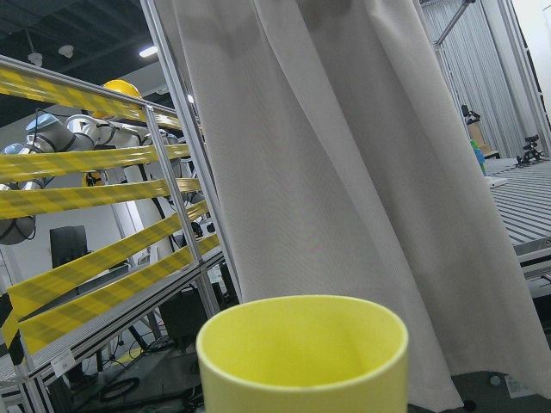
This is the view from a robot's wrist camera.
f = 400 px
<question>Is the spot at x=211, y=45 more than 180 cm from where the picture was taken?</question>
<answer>No.</answer>
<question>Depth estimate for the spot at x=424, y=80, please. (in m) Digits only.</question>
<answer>0.681</answer>
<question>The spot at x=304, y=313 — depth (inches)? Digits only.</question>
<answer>6.2</answer>
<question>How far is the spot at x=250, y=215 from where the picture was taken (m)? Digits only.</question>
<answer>0.837</answer>
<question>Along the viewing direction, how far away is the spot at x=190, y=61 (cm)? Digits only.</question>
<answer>83.2</answer>
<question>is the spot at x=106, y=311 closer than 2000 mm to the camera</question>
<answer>Yes.</answer>
